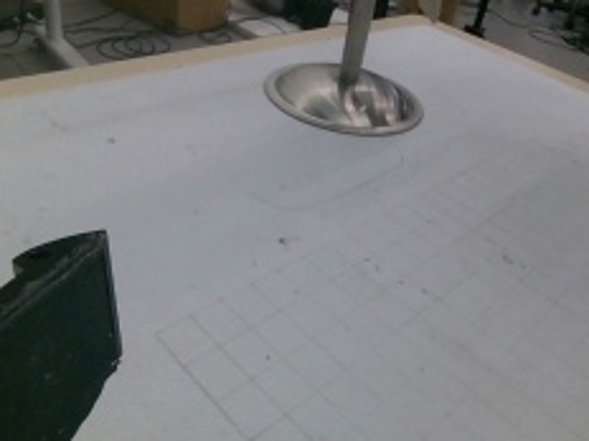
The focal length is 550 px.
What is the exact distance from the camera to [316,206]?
1.216 feet

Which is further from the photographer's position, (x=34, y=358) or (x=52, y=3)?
(x=52, y=3)

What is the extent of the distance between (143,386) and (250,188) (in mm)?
169

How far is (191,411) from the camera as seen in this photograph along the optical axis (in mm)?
236

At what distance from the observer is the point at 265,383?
0.251 meters

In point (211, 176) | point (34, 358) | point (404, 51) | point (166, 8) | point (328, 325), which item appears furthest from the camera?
point (166, 8)

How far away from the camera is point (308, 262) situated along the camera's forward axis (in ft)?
1.065

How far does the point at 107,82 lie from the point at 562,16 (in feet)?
12.319

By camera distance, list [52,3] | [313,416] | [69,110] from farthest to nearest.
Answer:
[52,3]
[69,110]
[313,416]

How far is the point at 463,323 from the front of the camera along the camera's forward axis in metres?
0.300

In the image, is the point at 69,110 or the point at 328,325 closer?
the point at 328,325

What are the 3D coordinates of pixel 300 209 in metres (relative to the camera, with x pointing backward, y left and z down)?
(-0.366, -0.005, -0.007)

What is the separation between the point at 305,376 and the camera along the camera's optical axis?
25.8 cm

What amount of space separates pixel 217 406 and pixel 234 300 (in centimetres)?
6.6

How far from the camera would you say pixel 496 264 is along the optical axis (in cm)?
34.7

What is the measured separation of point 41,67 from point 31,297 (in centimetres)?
211.8

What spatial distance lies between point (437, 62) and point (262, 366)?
1.642ft

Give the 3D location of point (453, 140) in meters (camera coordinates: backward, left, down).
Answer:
(-0.485, -0.142, -0.071)

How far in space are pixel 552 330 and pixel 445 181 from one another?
0.153 m

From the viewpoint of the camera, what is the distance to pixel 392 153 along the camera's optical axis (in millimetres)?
447

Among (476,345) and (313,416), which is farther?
(476,345)

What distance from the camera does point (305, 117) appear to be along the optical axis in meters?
0.468

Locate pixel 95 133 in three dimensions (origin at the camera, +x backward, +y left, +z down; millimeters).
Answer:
(-409, 144, -64)
